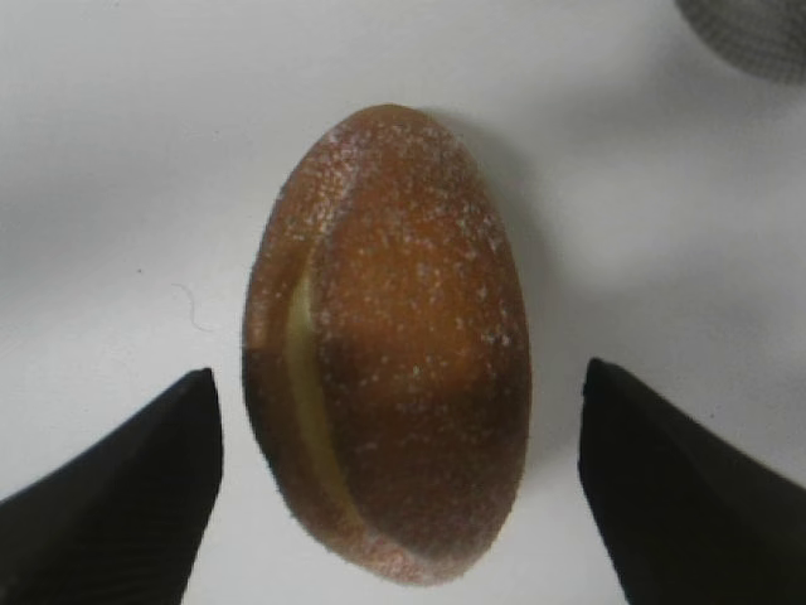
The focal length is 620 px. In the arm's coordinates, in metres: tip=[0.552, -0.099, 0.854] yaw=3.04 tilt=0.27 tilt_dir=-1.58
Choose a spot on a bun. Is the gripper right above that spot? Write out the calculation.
Bun: pixel (392, 342)
Where the gripper would land: (400, 409)
Gap right in the picture ≈ -0.001 m
Gap up in the picture ≈ 0.014 m
Picture right, in the arm's axes = (cos(yaw), sin(yaw)) = (cos(3.04), sin(3.04)) = (-0.995, 0.101)
Picture up, in the arm's axes = (-sin(yaw), cos(yaw)) = (-0.101, -0.995)
Move = gap right × picture right + gap up × picture up = -0.001 × (-0.995, 0.101) + 0.014 × (-0.101, -0.995) = (0.000, -0.014) m
New position = tip + move = (0.552, -0.099) + (0.000, -0.014) = (0.552, -0.113) m
Length of the move = √(0.000² + (-0.014)²) = 0.014 m
Lined up (within 0.02 m)? 0.014 < 0.02, so yes
